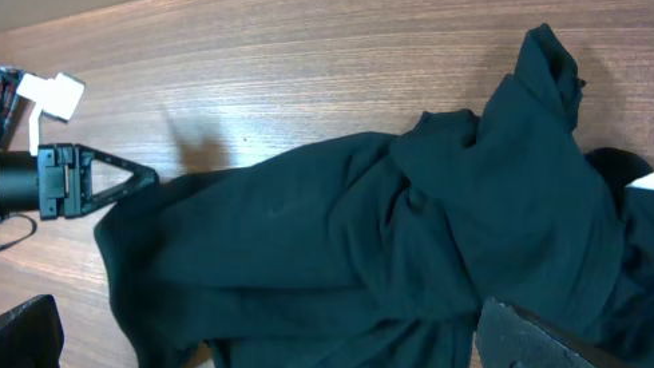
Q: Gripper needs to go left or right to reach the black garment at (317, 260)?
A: right
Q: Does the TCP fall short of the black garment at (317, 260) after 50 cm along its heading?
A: no
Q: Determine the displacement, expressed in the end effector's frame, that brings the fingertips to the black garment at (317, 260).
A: 2.9 cm right; 14.1 cm down; 20.5 cm forward
